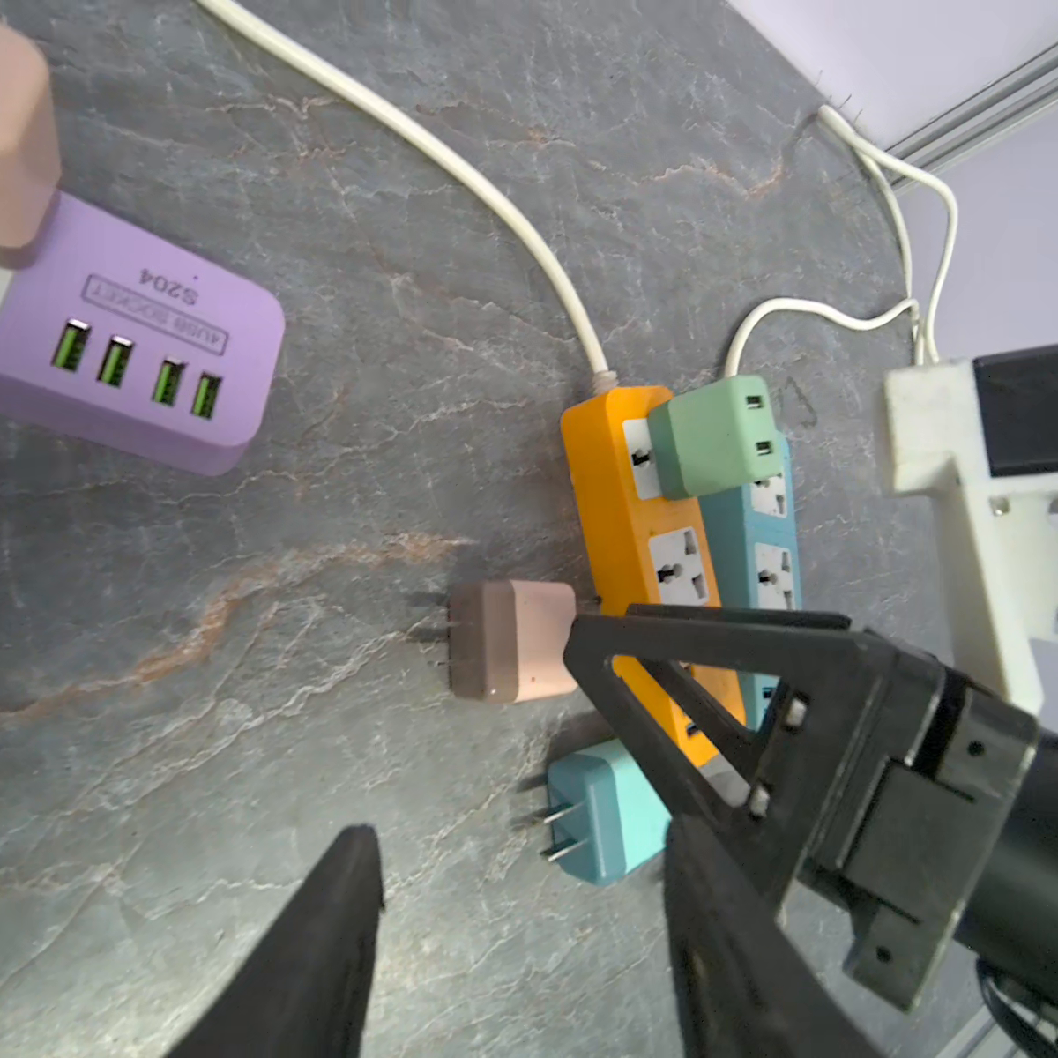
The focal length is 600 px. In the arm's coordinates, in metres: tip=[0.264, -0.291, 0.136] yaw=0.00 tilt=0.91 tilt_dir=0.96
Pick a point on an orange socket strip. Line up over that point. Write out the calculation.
Orange socket strip: pixel (644, 534)
Spot straight below the gripper: (276, 771)
Gap right in the picture: about 0.138 m
Gap up in the picture: about 0.083 m
Picture right, in the arm's axes = (cos(yaw), sin(yaw)) = (cos(0.00), sin(0.00)) = (1.000, 0.000)
Picture up, in the arm's axes = (-sin(yaw), cos(yaw)) = (0.000, 1.000)
Move = gap right * picture right + gap up * picture up = 0.138 * (1.000, 0.000) + 0.083 * (0.000, 1.000) = (0.138, 0.083) m
Goal = tip + move = (0.264, -0.291) + (0.138, 0.083) = (0.402, -0.208) m
Length of the move = sqrt(0.138^2 + 0.083^2) = 0.161 m
Lined up before moving (within 0.02 m)? 0.161 >= 0.02, so no
